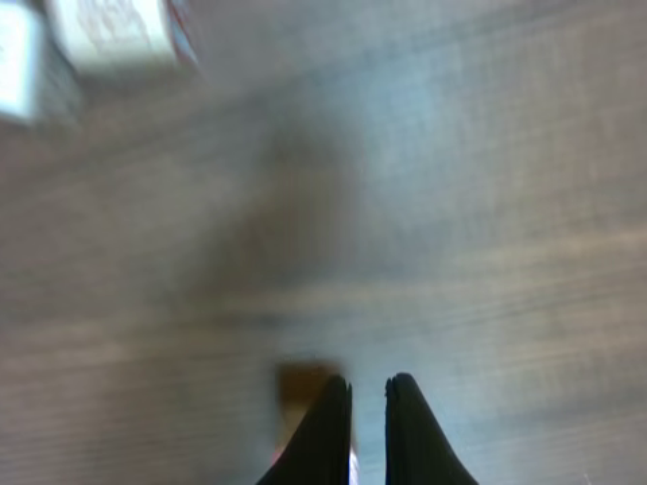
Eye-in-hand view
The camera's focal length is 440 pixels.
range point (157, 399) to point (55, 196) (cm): 8.7
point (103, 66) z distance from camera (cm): 13.6
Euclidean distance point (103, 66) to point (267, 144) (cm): 5.6
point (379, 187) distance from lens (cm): 16.7
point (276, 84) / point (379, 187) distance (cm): 5.3
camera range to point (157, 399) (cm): 18.2
